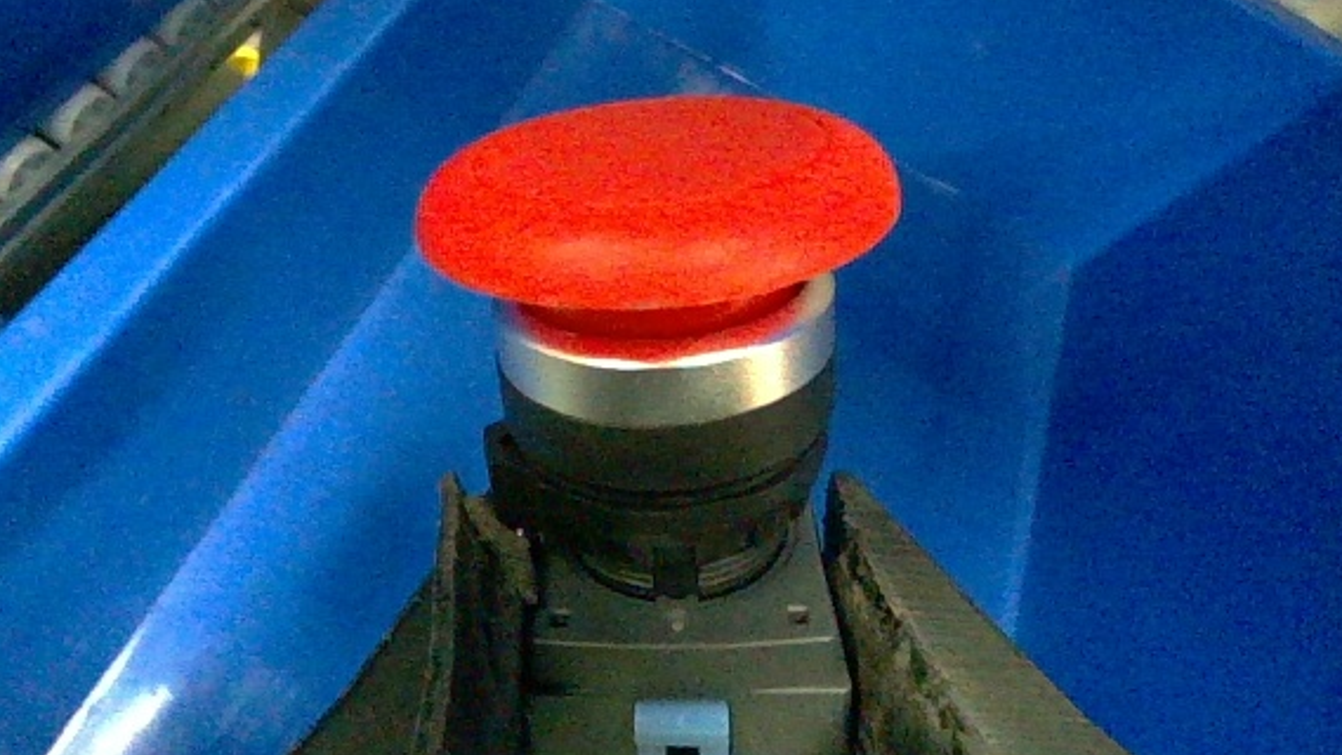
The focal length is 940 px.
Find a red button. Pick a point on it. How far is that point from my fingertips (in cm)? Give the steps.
Where the fingertips would meet: pixel (676, 506), depth ≈ 10.0 cm
Red button: pixel (687, 201), depth ≈ 7.4 cm
Forward = object depth - fingertip depth = 7.4 - 10.0 = -2.6 cm
Right of the fingertips ≈ -0.1 cm
Down from the fingertips ≈ -3.0 cm
Total distance = √(forward² + right² + down²) = √((-2.6)² + (-0.1)² + (-3.0)²) = 4.0 cm
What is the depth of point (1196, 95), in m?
0.429
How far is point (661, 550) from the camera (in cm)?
8.0
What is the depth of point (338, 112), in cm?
23.9
